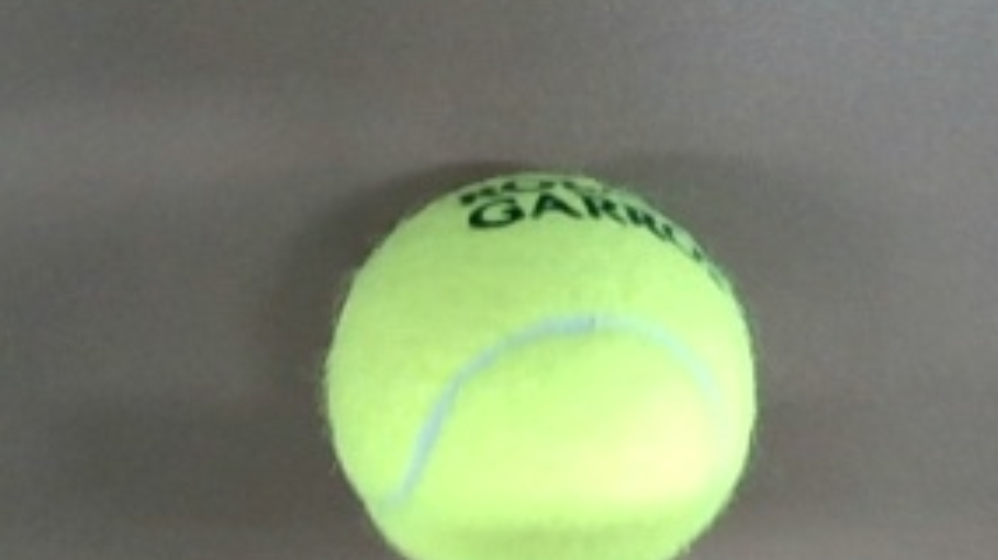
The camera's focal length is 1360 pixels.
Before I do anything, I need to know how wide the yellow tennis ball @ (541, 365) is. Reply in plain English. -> Around 0.065 m, I'd say.
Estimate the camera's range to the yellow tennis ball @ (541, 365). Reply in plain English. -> 0.192 m or so.
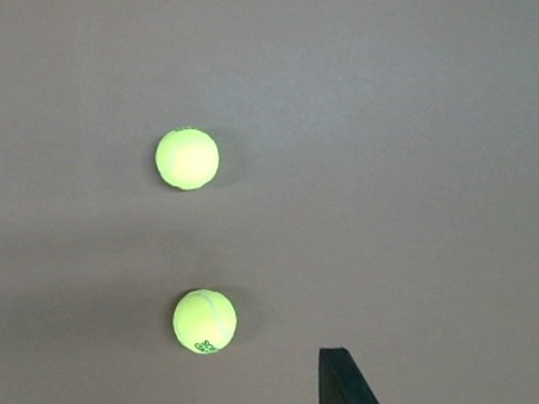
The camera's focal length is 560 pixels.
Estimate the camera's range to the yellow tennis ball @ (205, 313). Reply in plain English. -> 0.584 m or so.
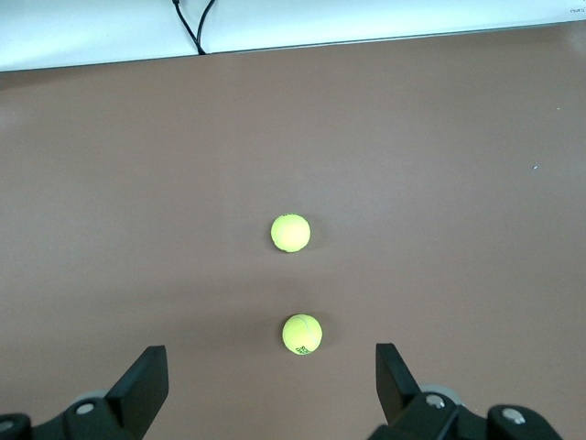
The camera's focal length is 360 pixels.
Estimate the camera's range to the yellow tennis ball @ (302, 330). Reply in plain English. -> 0.589 m or so.
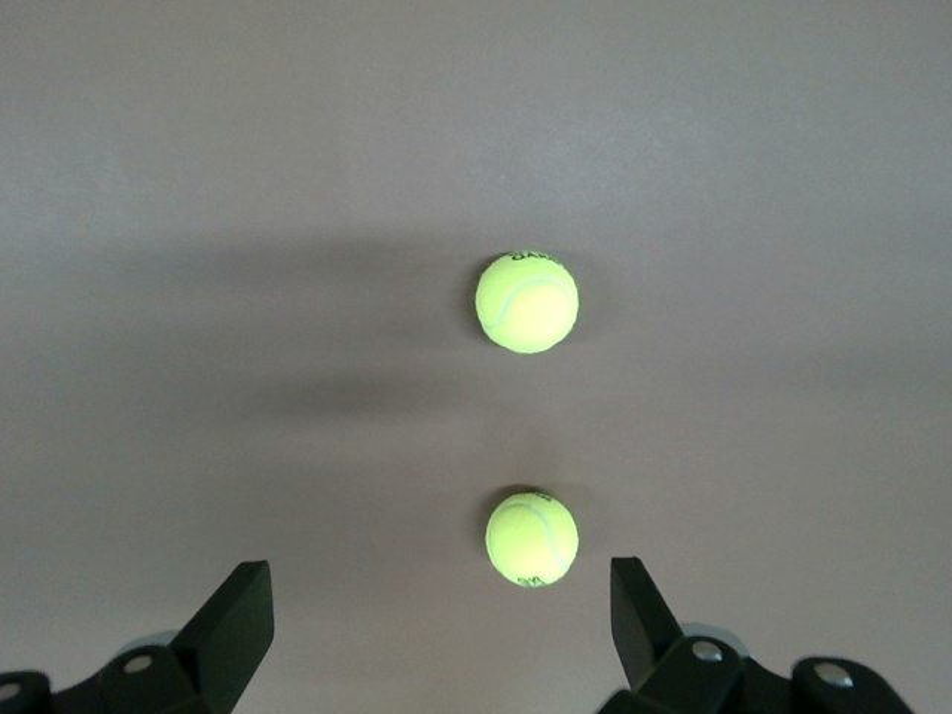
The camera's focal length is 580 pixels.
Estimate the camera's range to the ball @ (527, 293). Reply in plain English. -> 0.356 m or so.
